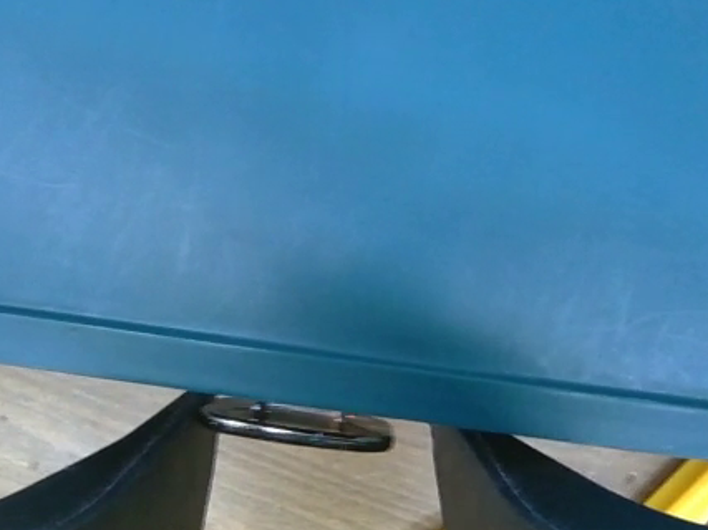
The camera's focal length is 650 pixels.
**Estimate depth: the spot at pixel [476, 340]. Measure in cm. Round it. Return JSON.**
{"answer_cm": 9}

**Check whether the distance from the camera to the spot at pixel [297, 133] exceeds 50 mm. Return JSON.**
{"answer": true}

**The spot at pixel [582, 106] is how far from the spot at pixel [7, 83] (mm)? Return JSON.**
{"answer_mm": 84}

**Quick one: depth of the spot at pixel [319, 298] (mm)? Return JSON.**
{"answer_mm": 93}

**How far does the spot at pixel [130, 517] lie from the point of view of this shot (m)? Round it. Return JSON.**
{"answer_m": 0.09}

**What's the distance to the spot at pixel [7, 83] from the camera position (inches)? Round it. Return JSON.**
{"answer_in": 4}

